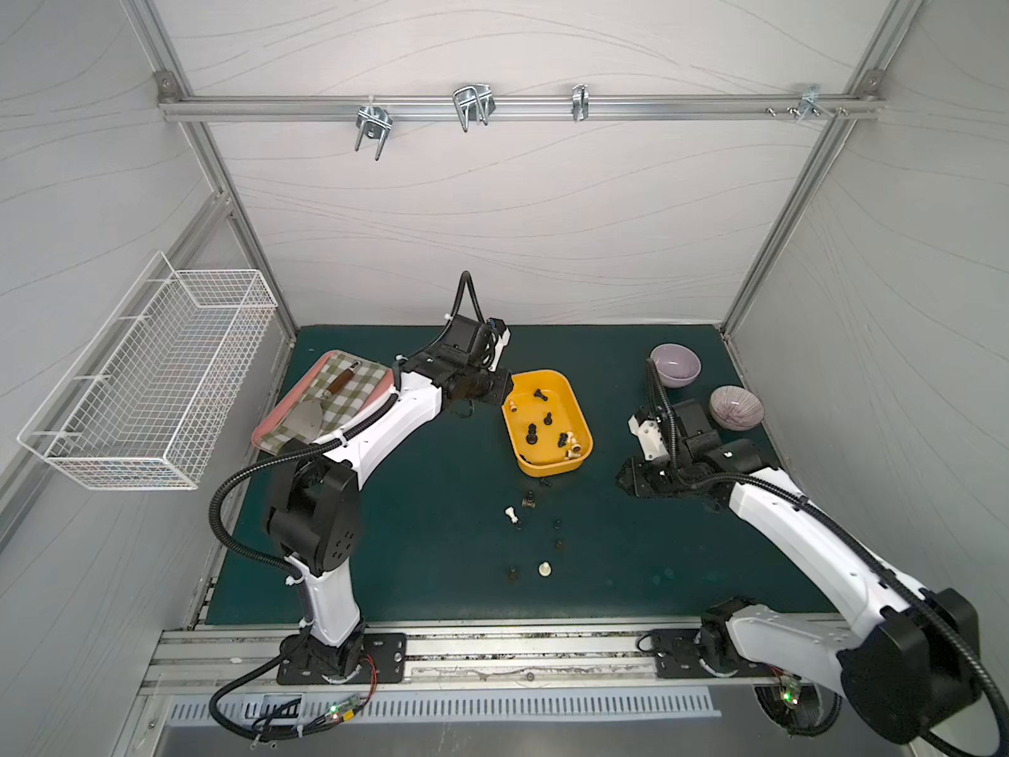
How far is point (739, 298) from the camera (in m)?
1.19
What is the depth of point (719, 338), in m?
1.24
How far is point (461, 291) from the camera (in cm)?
70.9
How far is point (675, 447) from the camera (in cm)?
64.0
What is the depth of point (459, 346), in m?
0.69
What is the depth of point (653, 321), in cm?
125.5
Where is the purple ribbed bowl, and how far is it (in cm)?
(734, 408), 105.5 cm
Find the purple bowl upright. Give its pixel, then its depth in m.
(676, 366), 1.120 m
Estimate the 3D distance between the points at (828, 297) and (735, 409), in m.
0.29
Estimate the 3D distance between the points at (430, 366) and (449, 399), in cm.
5.3
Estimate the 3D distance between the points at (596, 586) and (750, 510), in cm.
38.1
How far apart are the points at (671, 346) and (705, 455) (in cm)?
57.9
